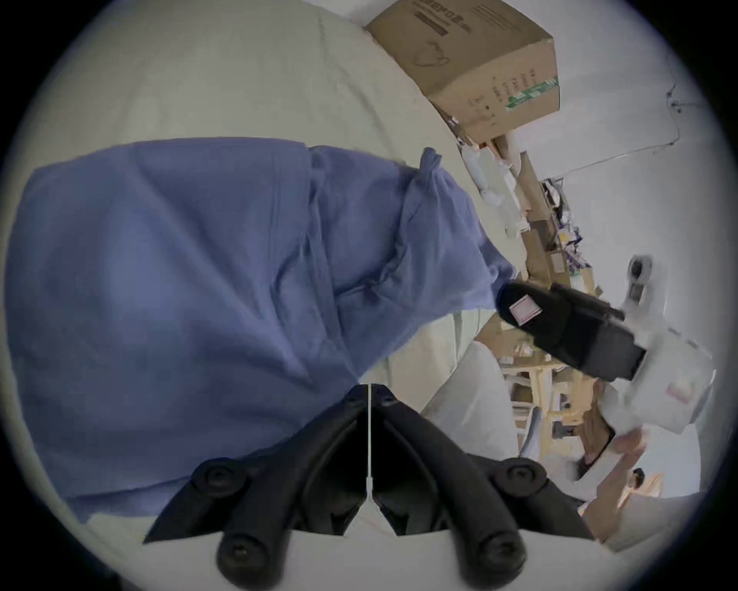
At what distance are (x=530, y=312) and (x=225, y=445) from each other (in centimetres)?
20.3

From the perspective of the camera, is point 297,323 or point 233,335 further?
point 297,323

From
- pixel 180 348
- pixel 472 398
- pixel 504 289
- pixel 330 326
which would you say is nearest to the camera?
pixel 180 348

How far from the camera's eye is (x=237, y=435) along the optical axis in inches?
3.01

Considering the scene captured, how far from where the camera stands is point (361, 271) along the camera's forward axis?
13.3 cm

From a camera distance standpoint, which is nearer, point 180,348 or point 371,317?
point 180,348

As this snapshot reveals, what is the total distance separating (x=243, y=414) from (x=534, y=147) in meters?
2.74

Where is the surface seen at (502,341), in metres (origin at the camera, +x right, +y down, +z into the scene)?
(0.722, 0.242, 1.035)

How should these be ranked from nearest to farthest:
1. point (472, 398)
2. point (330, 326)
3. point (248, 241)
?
point (248, 241), point (330, 326), point (472, 398)

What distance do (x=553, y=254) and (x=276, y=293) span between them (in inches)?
64.12

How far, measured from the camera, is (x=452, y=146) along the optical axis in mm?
422

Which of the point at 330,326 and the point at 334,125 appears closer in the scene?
the point at 330,326

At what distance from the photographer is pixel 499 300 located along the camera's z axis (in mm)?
155

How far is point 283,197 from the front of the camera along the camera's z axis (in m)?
0.10

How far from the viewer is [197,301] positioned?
0.07 metres

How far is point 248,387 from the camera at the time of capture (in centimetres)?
8.7

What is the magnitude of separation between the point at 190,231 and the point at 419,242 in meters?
0.13

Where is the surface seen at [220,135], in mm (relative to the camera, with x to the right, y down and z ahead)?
(-96, -103, 93)

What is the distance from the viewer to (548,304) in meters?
0.12

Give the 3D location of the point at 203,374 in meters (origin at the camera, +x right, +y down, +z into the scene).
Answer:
(-0.074, 0.034, 0.075)

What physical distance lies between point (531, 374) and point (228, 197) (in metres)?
1.49

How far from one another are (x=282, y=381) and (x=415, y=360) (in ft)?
0.36

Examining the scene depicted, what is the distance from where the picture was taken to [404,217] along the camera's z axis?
145 millimetres
